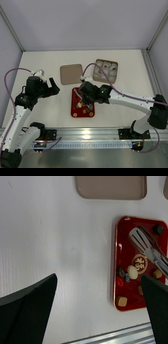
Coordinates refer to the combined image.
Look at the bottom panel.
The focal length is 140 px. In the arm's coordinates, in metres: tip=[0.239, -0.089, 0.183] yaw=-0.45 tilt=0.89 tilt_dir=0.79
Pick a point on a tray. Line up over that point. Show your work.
Tray: at (122, 249)
Where the gripper would land: (70, 265)
Error right in the picture ≈ 0.131 m
Error up in the picture ≈ 0.037 m
Picture right, in the arm's axes = (cos(yaw), sin(yaw)) = (cos(-0.45), sin(-0.45)) = (0.900, -0.435)
Picture up, in the arm's axes = (-sin(yaw), cos(yaw)) = (0.435, 0.900)
Move = error right * picture right + error up * picture up = 0.131 * (0.900, -0.435) + 0.037 * (0.435, 0.900) = (0.134, -0.024) m
Target = tip + move = (0.239, -0.089) + (0.134, -0.024) = (0.373, -0.113) m
Distance to move = sqrt(0.134^2 + (-0.024)^2) = 0.136 m
Already lined up (within 0.02 m)? 0.136 >= 0.02, so no
